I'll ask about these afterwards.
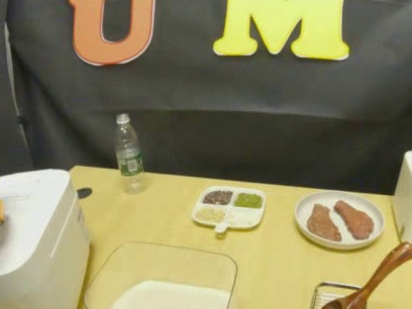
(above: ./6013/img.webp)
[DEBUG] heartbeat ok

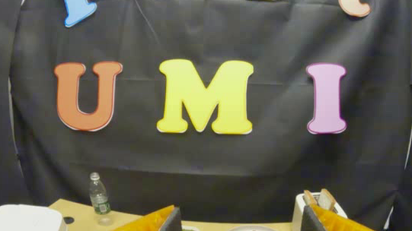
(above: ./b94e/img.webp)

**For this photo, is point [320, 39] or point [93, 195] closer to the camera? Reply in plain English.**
It's point [93, 195].

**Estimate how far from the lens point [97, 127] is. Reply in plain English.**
It's roughly 935 mm from the lens.

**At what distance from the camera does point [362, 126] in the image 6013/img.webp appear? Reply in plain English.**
822 mm.

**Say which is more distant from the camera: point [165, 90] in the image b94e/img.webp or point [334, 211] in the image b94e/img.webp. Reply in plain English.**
That's point [165, 90] in the image b94e/img.webp.

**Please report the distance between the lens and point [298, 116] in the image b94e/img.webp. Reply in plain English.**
Looks like 906 mm.

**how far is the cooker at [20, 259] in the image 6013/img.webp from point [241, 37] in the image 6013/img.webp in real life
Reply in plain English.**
~781 mm

